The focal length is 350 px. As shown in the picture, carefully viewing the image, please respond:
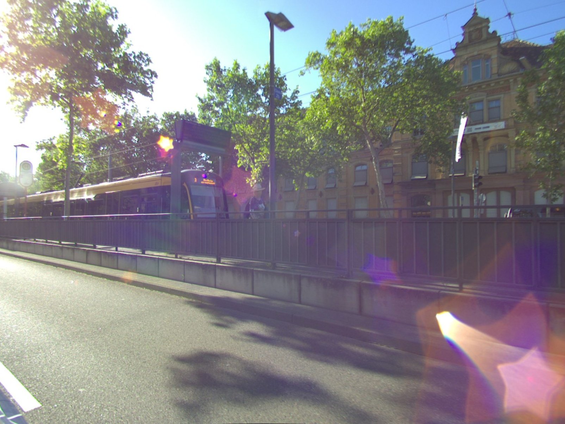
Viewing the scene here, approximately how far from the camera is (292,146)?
22873 mm

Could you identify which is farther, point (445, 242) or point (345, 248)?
point (345, 248)

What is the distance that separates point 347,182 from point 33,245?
119 feet

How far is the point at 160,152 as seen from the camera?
5120 centimetres

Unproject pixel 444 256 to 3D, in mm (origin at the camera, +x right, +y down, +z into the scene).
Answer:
(1903, 510, 4262)

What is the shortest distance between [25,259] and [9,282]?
18.1ft

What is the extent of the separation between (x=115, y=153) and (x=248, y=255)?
5713cm

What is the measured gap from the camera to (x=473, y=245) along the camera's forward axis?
4.09m

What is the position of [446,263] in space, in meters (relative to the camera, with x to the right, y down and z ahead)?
(1.93, 0.58, 4.26)

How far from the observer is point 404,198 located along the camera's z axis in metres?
38.2

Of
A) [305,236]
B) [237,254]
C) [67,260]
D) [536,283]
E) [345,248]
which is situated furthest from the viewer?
[67,260]

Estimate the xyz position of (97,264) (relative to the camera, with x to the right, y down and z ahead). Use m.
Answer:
(-5.26, 1.45, 9.74)

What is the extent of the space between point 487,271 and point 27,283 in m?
9.73

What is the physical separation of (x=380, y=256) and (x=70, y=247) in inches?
457

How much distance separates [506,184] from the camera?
3232 cm

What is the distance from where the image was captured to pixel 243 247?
636 centimetres

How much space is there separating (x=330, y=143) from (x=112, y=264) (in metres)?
30.3

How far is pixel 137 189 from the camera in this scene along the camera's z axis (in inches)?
631

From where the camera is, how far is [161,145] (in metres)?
47.2

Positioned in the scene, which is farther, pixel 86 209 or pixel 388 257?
pixel 86 209

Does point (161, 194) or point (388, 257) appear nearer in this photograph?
point (388, 257)

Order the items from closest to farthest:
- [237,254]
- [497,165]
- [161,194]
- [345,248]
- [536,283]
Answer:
[536,283], [345,248], [237,254], [161,194], [497,165]

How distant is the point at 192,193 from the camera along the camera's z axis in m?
14.7
